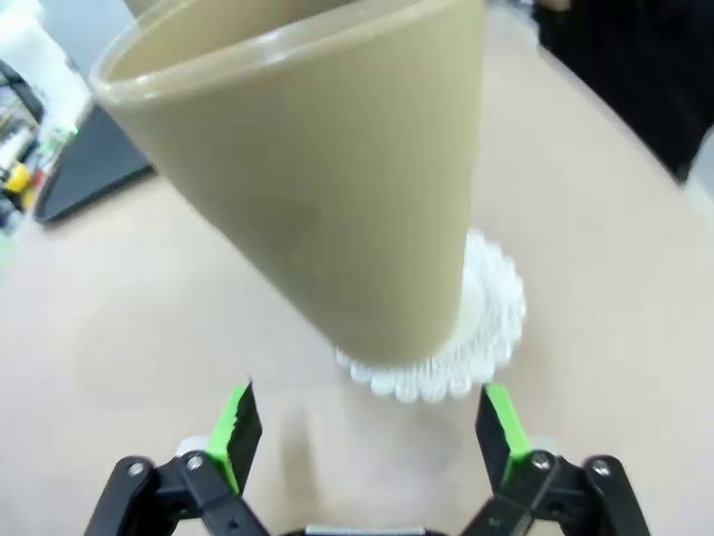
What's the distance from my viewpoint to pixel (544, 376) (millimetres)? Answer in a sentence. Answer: In camera coordinates, pixel (544, 376) has a depth of 159mm.
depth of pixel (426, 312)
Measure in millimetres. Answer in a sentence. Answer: The image puts pixel (426, 312) at a depth of 131mm.
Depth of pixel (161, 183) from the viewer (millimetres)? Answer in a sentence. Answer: Pixel (161, 183) is at a depth of 305mm.
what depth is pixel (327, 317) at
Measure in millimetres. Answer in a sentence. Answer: From the viewpoint of this photo, pixel (327, 317) is 127mm away.
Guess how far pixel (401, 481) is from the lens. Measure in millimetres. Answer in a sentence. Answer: The estimated depth of pixel (401, 481) from the camera is 151mm.
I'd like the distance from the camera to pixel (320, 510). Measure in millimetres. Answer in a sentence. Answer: The distance from the camera to pixel (320, 510) is 152mm.
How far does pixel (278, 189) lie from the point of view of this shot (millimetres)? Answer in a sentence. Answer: From the lens, pixel (278, 189) is about 69mm away.
